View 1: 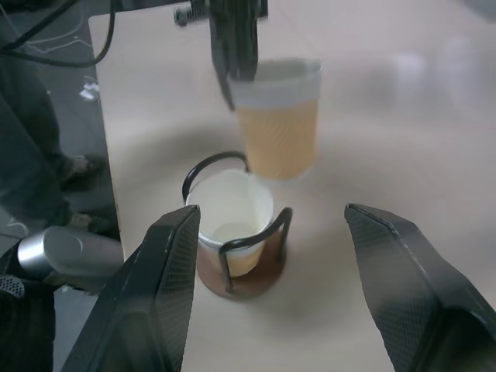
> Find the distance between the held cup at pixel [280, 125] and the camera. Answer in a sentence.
I'd say 214 millimetres.
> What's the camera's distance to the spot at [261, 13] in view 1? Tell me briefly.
Around 214 millimetres.
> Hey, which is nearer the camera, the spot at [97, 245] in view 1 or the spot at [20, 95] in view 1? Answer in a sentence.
Pretty sure it's the spot at [97, 245] in view 1.
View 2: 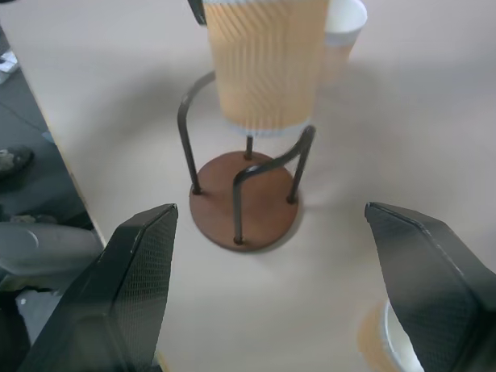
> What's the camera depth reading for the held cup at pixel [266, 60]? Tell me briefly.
Looks like 154 millimetres.
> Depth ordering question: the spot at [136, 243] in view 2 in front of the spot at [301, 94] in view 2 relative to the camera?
yes
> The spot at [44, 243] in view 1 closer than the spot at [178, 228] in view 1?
no
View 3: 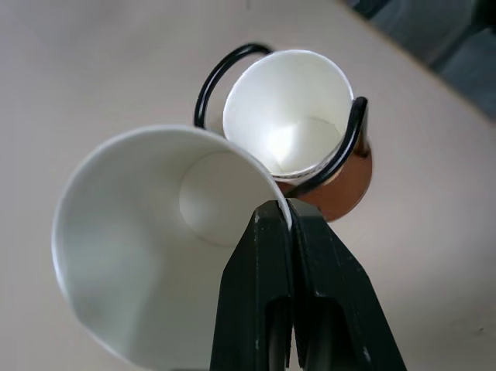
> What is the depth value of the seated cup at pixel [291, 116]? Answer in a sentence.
That's 250 millimetres.
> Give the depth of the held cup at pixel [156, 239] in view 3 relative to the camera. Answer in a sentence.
Its depth is about 134 millimetres.
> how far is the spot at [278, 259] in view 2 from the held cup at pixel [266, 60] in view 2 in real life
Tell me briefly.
Roughly 186 millimetres.
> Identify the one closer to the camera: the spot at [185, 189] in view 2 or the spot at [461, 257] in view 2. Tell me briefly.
Should be the spot at [461, 257] in view 2.
